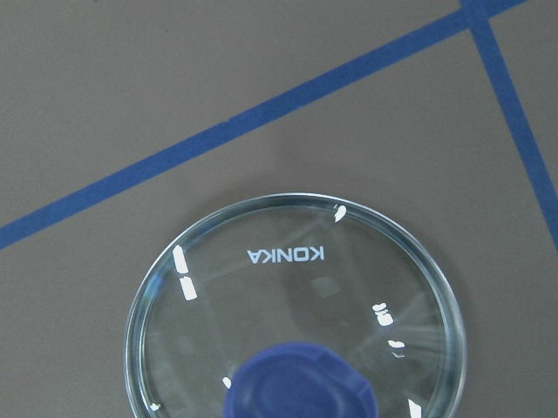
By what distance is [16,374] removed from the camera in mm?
222

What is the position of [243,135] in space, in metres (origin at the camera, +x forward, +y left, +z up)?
(0.210, 0.018, 0.039)

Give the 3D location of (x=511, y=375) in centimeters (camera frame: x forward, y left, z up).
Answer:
(21.6, -12.4, -8.9)

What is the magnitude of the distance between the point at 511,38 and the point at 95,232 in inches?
9.34

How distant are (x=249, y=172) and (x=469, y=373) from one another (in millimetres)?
159

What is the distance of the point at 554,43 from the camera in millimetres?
201

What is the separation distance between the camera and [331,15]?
204 millimetres

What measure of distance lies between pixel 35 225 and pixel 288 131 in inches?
5.64

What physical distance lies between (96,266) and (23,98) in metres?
0.094

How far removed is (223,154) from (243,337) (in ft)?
0.327

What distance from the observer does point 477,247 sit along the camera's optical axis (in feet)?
0.693

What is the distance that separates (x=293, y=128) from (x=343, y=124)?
2.5 centimetres

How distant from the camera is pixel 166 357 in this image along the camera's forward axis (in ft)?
0.732

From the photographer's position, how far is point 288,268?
0.217m

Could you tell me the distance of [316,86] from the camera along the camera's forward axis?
207 millimetres

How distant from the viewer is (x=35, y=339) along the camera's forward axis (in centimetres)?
22.0

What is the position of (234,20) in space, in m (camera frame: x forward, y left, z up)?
(0.204, 0.022, 0.096)

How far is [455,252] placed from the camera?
21.2 cm
